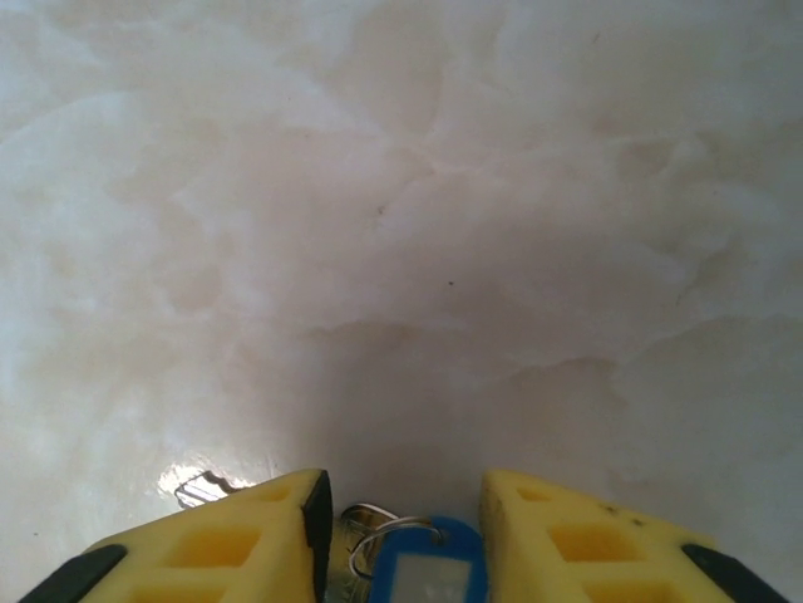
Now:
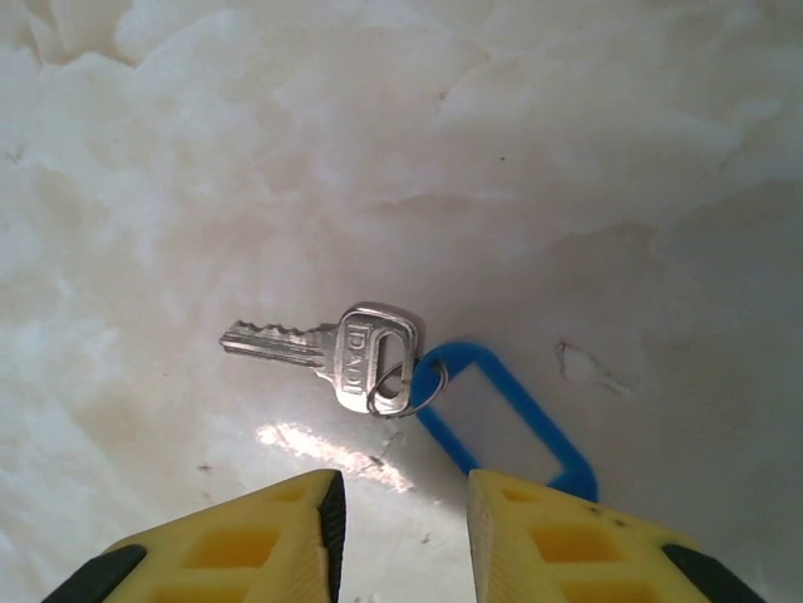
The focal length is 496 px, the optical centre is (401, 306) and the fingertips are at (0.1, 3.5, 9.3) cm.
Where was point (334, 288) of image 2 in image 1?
[258, 425]
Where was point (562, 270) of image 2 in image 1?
[520, 407]
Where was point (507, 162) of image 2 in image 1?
[456, 287]
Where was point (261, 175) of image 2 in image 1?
[162, 290]
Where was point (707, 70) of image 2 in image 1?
[659, 201]
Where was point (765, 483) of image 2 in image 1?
out of view
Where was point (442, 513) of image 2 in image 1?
out of view
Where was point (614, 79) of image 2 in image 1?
[567, 205]
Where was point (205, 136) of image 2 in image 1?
[86, 240]
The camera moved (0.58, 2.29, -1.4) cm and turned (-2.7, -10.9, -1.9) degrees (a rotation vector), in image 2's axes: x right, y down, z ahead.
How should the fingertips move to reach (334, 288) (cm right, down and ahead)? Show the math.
Match in image 1: (258, 425)
Lens distortion: small
With the camera's turn undone = (258, 425) rotated by (2.7, 10.9, 1.9) degrees = (354, 394)
Shift in y = 394 − 288 = 106 px
Pixels from centre = 394 − 306 = 88 px
Depth = (focal length × move down − pixels from centre × move ahead) / shift = (496 × 2.29 − 88 × (-1.4)) / 106 = (1135.84 − (-123.2)) / 106 = 1259.04 / 106 = 11.9 cm
Right of the camera = (x − centre x) × depth / focal length = (334 − 401) × 11.9 / 496 = -1.6 cm
Down from the camera = (y − centre y) × depth / focal length = (288 − 306) × 11.9 / 496 = -0.4 cm
Offset = (right, down, depth) − fingertips = (-1.6, -0.4, 11.9) − (0.1, 3.5, 9.3) = (-1.7, -3.9, 2.6) cm
Between the fingers? no
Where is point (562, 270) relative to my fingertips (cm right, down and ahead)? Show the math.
Match in image 1: (520, 407)
Lens distortion: small
With the camera's turn undone = (520, 407) rotated by (2.7, 10.9, 1.9) degrees = (621, 394)
Shift in y = 394 − 270 = 124 px
Pixels from centre = 394 − 306 = 88 px
Depth = (focal length × move down − pixels from centre × move ahead) / shift = (496 × 2.29 − 88 × (-1.4)) / 124 = (1135.84 − (-123.2)) / 124 = 1259.04 / 124 = 10.2 cm
Right of the camera = (x − centre x) × depth / focal length = (562 − 401) × 10.2 / 496 = 3.3 cm
Down from the camera = (y − centre y) × depth / focal length = (270 − 306) × 10.2 / 496 = -0.7 cm
Offset = (right, down, depth) − fingertips = (3.3, -0.7, 10.2) − (0.1, 3.5, 9.3) = (3.2, -4.2, 0.9) cm
Between the fingers? no
